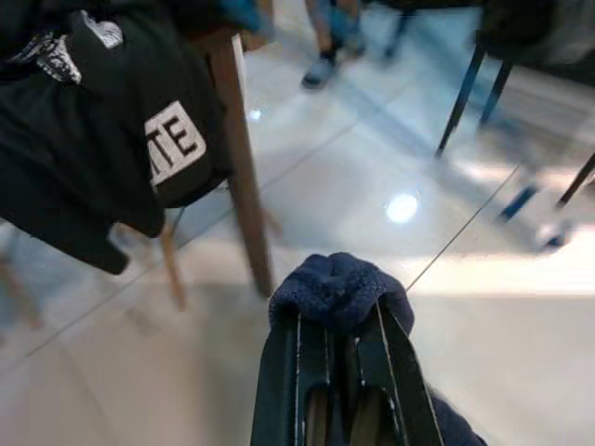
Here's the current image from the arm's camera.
From the viewpoint of this photo, the white label at (177,143) is 43 centimeters away.
Width-wise, the white label at (177,143) comes in at 6 centimeters.
From the viewpoint of this photo, the dark blue knit cloth at (336,288) is 8 centimeters away.
